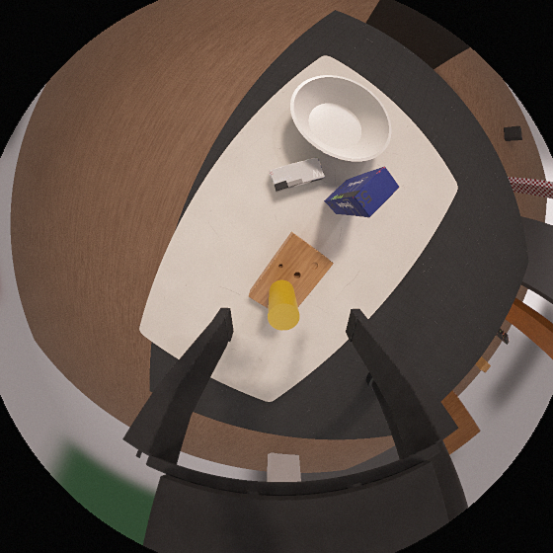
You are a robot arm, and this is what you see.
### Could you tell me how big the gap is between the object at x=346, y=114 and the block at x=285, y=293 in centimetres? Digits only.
10.0

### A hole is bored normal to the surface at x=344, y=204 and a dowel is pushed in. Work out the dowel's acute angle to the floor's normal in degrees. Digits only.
90

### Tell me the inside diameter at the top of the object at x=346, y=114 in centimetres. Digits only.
11.9

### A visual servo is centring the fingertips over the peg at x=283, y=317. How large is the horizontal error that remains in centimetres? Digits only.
1.5

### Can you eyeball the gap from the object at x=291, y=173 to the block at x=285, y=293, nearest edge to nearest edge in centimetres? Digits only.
5.3

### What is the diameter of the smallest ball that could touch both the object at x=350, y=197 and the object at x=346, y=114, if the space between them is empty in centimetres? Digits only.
1.6

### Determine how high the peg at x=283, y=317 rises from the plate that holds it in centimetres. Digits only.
6.1

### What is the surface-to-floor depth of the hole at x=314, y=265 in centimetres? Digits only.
0.3

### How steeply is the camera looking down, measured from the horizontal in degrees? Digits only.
70

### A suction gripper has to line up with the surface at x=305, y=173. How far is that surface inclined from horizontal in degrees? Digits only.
0

